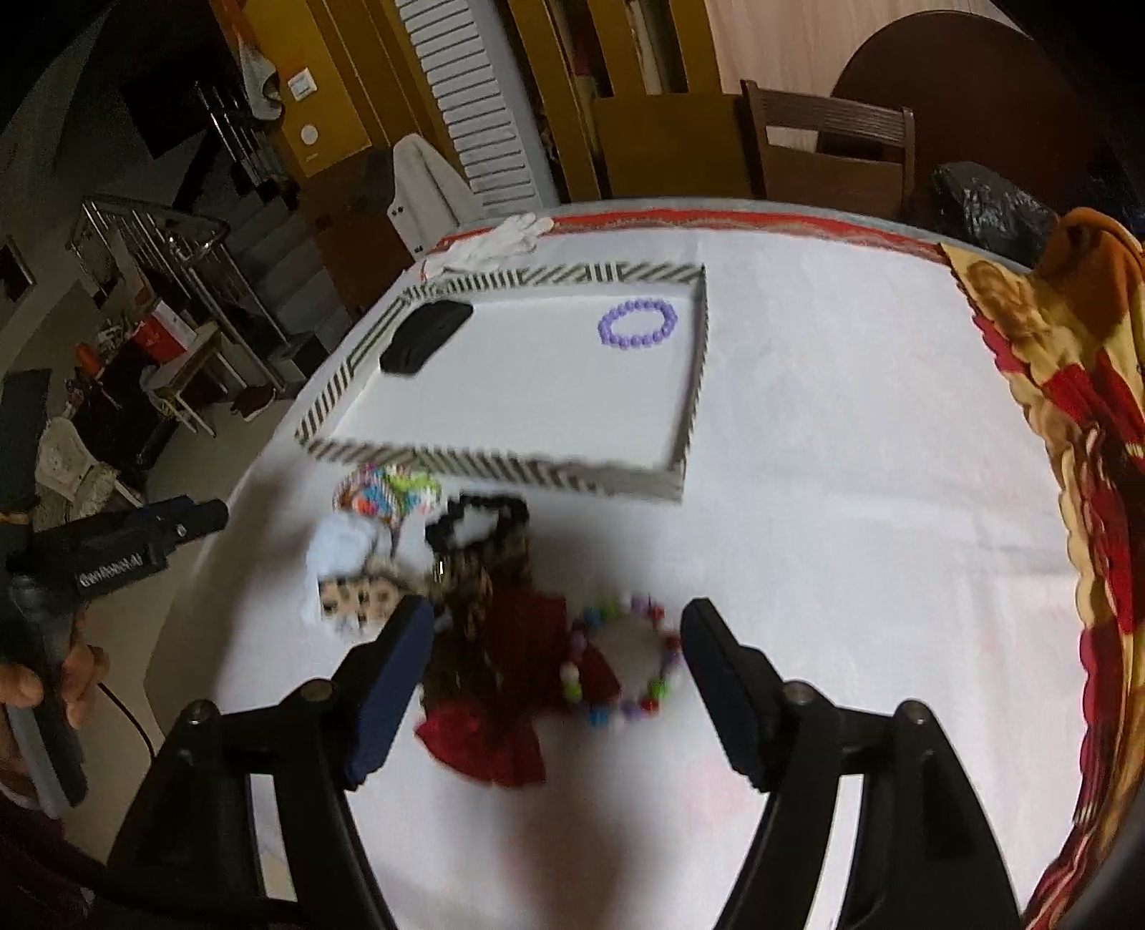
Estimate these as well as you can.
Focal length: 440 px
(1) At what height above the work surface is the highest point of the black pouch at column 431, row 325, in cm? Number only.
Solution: 3.2
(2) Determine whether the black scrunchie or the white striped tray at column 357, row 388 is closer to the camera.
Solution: black scrunchie
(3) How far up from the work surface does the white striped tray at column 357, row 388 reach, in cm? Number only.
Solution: 3.6
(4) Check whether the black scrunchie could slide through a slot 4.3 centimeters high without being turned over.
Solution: Yes
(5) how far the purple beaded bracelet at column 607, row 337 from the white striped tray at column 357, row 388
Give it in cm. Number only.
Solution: 25.2
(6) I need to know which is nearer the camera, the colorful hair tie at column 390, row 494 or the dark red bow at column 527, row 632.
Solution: dark red bow
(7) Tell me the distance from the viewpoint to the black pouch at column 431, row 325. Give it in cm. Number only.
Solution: 39.7
